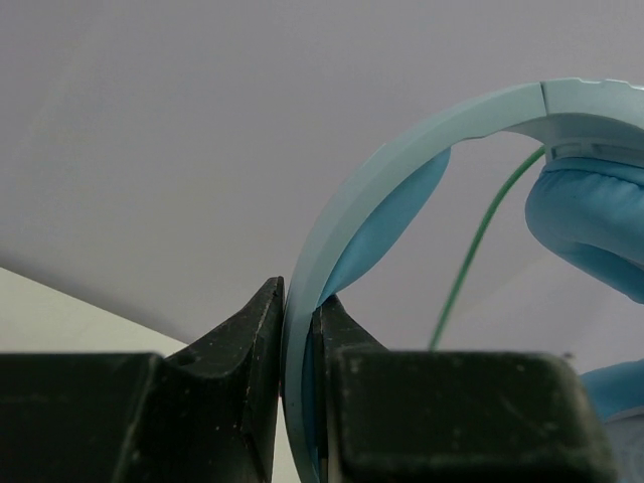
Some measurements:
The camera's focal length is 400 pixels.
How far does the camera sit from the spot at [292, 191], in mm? 606
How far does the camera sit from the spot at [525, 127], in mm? 130
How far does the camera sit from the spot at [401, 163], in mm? 112
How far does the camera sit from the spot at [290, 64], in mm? 487
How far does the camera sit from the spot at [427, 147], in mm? 113
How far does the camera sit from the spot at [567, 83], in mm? 115
